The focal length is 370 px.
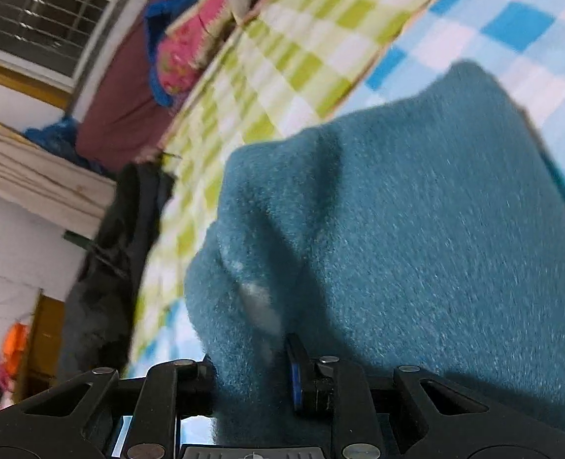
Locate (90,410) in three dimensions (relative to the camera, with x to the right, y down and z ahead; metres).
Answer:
(-0.040, 0.038, 0.063)

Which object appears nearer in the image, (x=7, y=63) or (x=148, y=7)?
(x=148, y=7)

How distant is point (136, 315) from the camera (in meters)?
0.677

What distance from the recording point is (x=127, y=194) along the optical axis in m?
0.768

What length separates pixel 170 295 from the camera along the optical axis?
1.776 feet

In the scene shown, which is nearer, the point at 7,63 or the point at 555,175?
the point at 555,175

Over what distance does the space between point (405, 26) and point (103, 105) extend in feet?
6.169

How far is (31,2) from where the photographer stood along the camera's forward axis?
149.8 cm

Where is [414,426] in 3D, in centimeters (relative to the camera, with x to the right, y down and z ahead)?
(2.9, 4.1, 6.7)

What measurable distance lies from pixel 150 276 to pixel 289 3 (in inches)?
24.44

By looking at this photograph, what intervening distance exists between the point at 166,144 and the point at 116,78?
996mm

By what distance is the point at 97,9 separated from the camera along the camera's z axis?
166.7cm

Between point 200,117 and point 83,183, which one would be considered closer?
point 200,117

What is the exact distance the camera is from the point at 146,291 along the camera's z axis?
0.681 meters

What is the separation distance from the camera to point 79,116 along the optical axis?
6.233 ft

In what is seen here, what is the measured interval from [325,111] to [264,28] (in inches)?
17.97

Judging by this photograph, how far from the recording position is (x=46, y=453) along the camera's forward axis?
45mm
